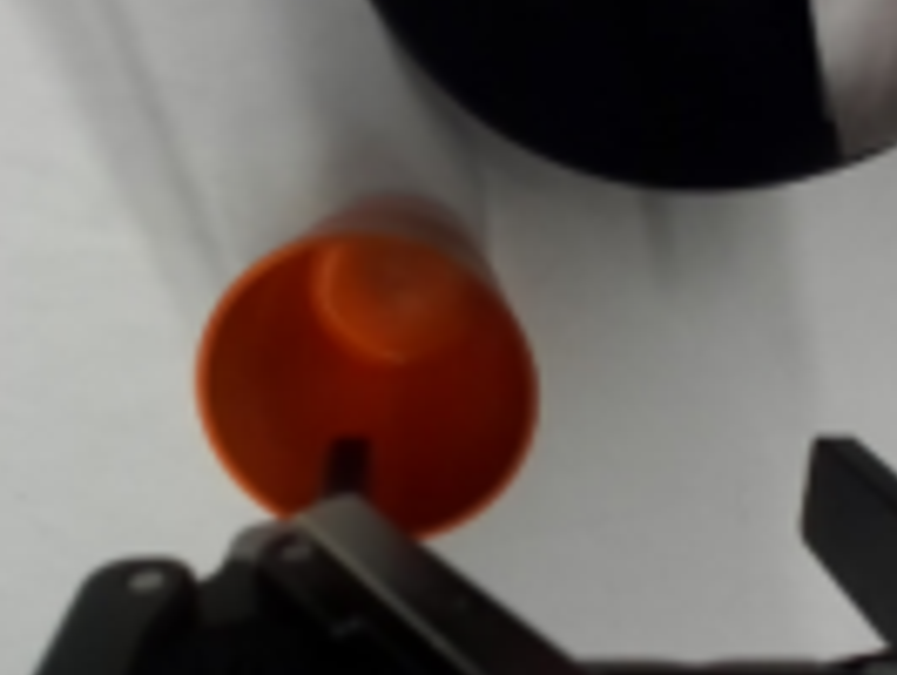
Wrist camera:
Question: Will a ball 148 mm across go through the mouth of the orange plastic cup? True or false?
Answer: False.

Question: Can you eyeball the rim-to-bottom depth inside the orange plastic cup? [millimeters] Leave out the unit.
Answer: 78

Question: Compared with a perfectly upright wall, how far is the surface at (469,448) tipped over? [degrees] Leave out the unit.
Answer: 8

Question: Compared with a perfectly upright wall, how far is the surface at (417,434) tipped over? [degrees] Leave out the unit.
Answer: 11

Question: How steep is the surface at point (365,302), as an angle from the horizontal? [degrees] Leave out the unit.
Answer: 1

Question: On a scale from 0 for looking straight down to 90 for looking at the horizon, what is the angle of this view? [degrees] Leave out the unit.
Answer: 21

